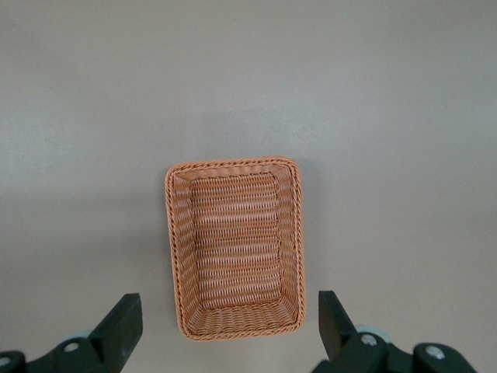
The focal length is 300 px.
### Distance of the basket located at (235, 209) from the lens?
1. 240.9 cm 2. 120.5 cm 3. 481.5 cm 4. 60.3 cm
4

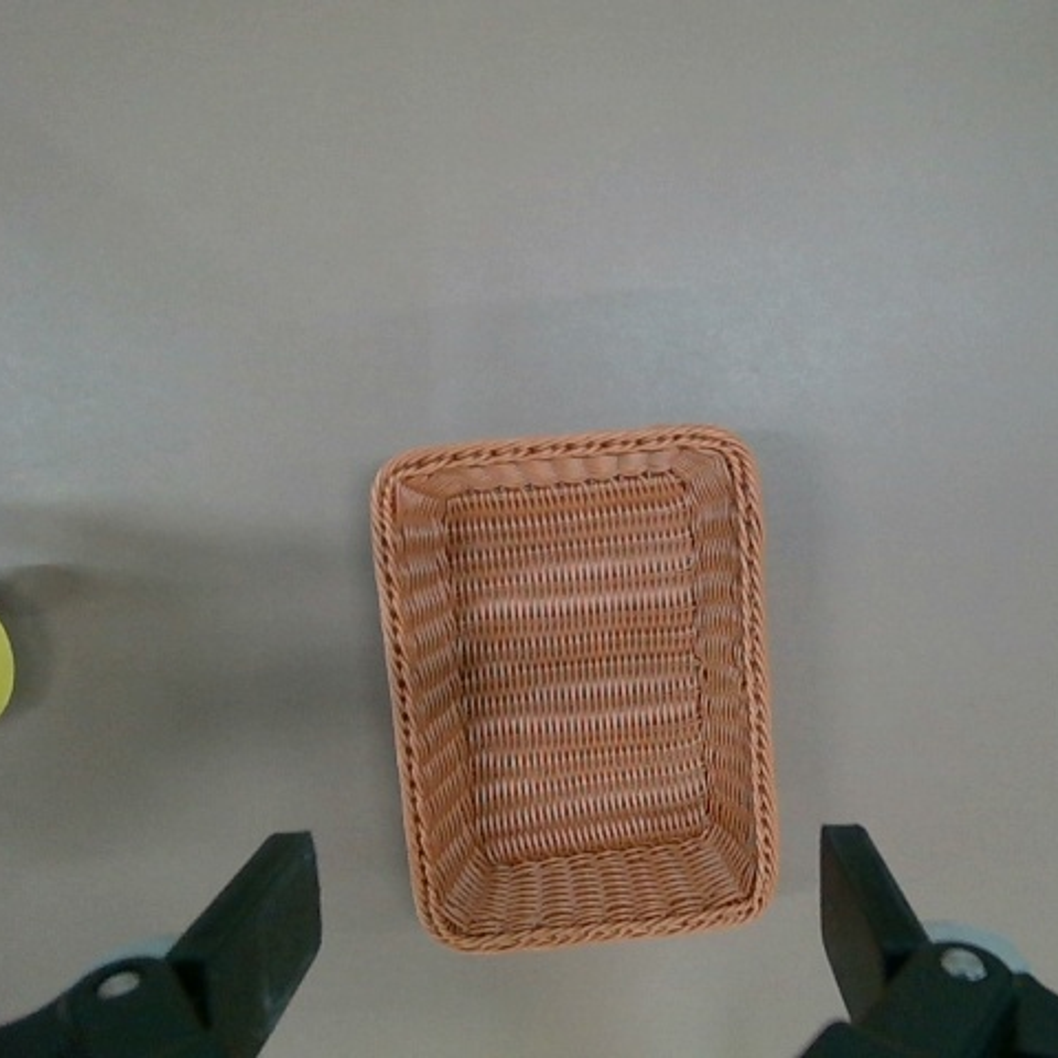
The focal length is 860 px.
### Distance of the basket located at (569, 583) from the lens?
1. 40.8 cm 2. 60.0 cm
2

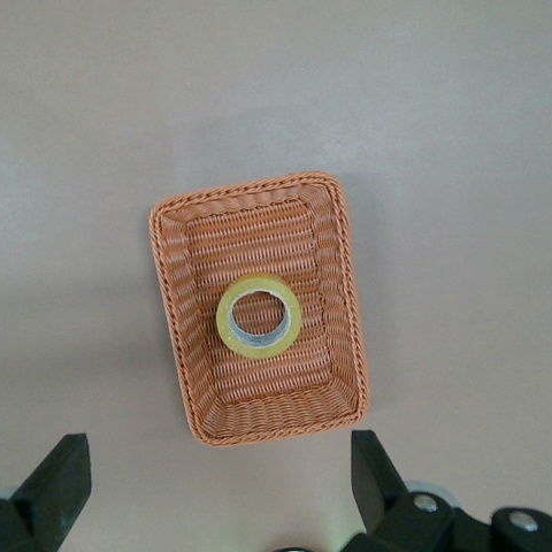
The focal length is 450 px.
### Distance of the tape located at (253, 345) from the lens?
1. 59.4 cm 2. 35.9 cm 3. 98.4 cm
1

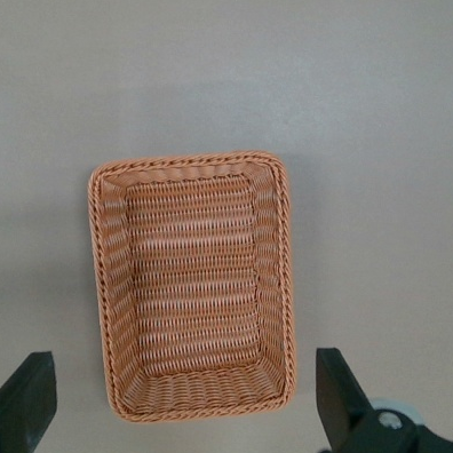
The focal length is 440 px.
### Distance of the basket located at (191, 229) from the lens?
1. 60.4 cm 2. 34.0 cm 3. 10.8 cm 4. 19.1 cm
1

